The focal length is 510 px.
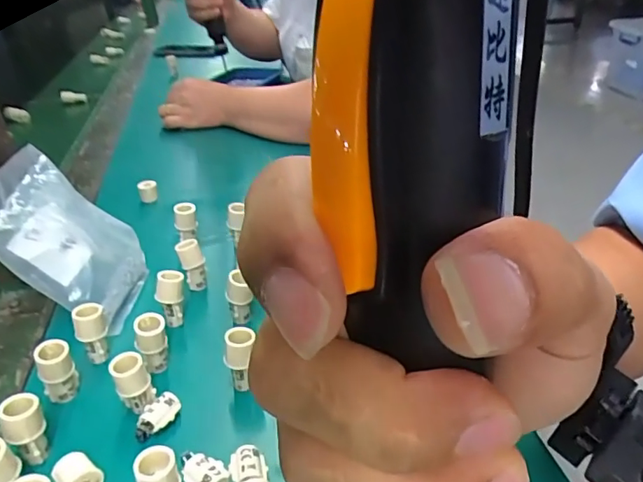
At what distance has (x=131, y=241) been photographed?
441mm

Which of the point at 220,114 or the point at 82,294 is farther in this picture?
the point at 220,114

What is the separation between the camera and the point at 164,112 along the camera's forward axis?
0.761 metres

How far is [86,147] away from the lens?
708mm

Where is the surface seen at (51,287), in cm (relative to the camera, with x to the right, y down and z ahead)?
(-19.5, 3.3, 37.6)

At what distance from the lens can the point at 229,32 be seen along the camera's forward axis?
93.8 centimetres

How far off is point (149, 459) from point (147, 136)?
1.921 ft

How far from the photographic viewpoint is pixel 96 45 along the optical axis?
127.4 cm

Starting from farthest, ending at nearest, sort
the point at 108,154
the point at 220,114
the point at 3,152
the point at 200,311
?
the point at 3,152 → the point at 220,114 → the point at 108,154 → the point at 200,311

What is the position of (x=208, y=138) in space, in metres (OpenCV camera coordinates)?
(-0.166, -0.150, 0.751)

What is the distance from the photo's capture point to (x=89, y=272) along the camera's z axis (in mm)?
389

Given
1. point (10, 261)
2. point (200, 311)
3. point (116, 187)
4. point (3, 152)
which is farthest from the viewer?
point (3, 152)

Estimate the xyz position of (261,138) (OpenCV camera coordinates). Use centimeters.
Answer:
(-8.5, -14.5, 72.5)

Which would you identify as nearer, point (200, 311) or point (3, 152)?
point (200, 311)

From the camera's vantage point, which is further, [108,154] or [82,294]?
[108,154]

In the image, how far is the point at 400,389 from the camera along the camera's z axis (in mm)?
91

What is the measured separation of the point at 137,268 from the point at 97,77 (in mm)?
1010

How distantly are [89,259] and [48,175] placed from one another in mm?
81

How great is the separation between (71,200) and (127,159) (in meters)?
0.272

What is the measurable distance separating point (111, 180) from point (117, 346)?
299 mm

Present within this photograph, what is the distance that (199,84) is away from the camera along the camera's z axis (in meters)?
0.755

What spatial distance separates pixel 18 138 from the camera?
2.879 ft

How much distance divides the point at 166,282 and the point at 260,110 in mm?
403
